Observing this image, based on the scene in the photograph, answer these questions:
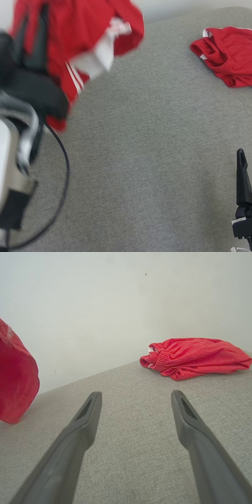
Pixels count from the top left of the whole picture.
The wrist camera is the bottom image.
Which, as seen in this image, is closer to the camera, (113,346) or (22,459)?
(22,459)

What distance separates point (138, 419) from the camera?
0.832 feet

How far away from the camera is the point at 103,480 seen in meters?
0.186

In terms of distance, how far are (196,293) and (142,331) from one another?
225 mm

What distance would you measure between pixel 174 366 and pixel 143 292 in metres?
0.355

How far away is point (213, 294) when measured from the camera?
590 millimetres

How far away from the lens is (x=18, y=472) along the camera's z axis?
8.93 inches

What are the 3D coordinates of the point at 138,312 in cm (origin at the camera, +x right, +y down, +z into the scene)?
(4.4, -21.6, 58.9)

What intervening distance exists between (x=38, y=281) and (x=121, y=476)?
566 mm

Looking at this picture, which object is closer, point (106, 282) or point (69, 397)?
point (69, 397)

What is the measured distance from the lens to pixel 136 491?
0.165 metres

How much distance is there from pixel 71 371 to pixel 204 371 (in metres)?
0.470

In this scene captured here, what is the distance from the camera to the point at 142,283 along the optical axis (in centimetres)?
55.9

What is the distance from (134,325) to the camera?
60.3 centimetres

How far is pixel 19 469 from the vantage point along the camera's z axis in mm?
230

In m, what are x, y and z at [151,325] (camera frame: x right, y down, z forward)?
(0.090, -0.181, 0.609)

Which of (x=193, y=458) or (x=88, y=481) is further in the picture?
(x=88, y=481)
